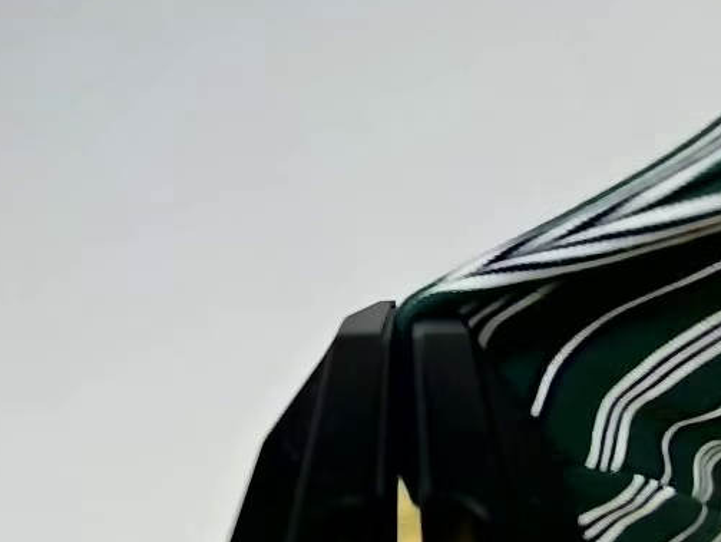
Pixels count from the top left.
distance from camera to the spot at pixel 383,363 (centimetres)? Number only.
6.8
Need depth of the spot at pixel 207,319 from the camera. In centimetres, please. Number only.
44.6
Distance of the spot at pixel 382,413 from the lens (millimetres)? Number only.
60
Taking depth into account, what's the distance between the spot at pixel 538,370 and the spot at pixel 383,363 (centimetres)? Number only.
4.0
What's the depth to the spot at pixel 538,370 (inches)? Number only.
3.5
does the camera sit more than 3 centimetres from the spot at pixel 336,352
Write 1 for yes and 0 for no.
1
